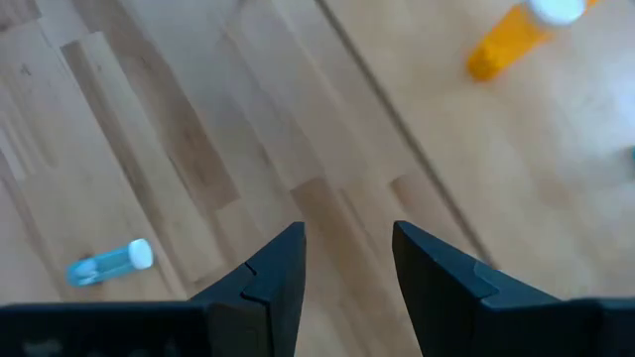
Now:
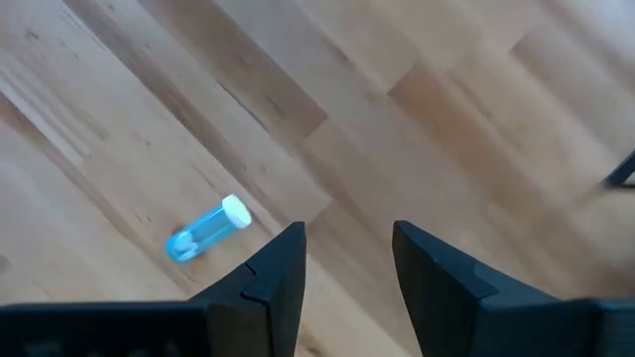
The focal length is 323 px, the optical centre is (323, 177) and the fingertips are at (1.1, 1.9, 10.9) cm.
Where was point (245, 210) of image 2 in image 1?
[150, 253]
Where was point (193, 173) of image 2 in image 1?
[118, 213]
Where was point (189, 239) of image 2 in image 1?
[92, 267]
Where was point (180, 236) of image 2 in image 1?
[85, 263]
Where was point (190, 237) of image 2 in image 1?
[93, 266]
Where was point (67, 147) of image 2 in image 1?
[17, 163]
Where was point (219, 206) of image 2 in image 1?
[127, 246]
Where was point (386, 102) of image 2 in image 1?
[287, 197]
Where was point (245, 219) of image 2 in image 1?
[146, 261]
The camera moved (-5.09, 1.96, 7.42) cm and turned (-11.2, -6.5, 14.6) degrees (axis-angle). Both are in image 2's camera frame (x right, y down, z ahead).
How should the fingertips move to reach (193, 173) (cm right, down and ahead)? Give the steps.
Same point in image 1: (118, 213)
Lens distortion: small, but the point shifts too little to triangulate reliably
Depth ≈ 25.7 cm
Right of the camera = (x − centre x) × depth ÷ focal length = (193 − 323) × 25.7 ÷ 323 = -10.3 cm
Down from the camera = (y − centre y) × depth ÷ focal length = (173 − 177) × 25.7 ÷ 323 = -0.3 cm
From the fingertips = (right, down, depth) − fingertips = (-10.3, -0.3, 25.7) − (1.1, 1.9, 10.9) = (-11.4, -2.2, 14.8) cm
Between the fingers? no
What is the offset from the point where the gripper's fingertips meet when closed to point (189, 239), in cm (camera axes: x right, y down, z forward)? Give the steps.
Same point in image 1: (92, 267)
Lens distortion: small, but the point shifts too little to triangulate reliably
Depth ≈ 24.0 cm
Right of the camera = (x − centre x) × depth ÷ focal length = (189 − 323) × 24.0 ÷ 323 = -10.0 cm
Down from the camera = (y − centre y) × depth ÷ focal length = (239 − 177) × 24.0 ÷ 323 = 4.6 cm
From the fingertips = (right, down, depth) − fingertips = (-10.0, 4.6, 24.0) − (1.1, 1.9, 10.9) = (-11.1, 2.7, 13.1) cm
Between the fingers? no
